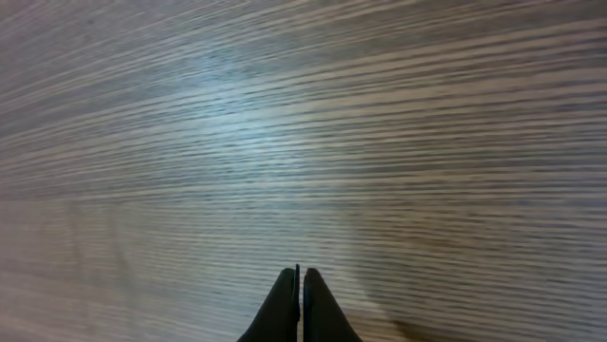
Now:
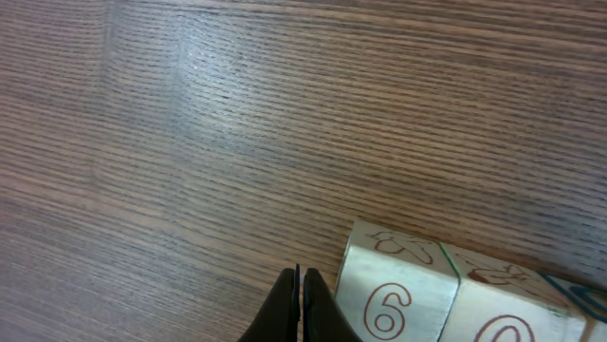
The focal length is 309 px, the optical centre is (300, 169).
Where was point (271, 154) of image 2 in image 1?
[185, 294]
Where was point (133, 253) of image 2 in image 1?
out of view
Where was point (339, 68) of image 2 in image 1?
[207, 225]
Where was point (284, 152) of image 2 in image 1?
[192, 292]
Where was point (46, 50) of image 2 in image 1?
[44, 240]
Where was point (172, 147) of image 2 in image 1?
[127, 297]
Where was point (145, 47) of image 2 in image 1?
[94, 229]
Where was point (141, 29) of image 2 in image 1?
[89, 218]
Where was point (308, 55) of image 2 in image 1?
[186, 219]
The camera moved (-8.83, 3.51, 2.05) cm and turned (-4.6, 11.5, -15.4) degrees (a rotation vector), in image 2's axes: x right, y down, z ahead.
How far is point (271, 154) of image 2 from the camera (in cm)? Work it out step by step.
Match in image 1: (185, 294)
Lens distortion: small
Without the rotation = (185, 294) rotated by (4.6, -11.5, 15.4) degrees = (83, 232)
Disparity in x = 83 - 271 = -188 px
Pixels from centre = 83 - 300 = -217 px
Depth = (focal length * move right - pixels from centre * move ahead) / disparity = (309 * (-8.83) - (-217) * 2.05) / (-188) = (-2728.47 - (-444.85)) / (-188) = -2283.62 / (-188) = 12.1 cm
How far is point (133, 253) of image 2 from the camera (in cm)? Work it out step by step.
Match in image 1: out of view, so can't triangulate
Depth by eye: about 14.0 cm
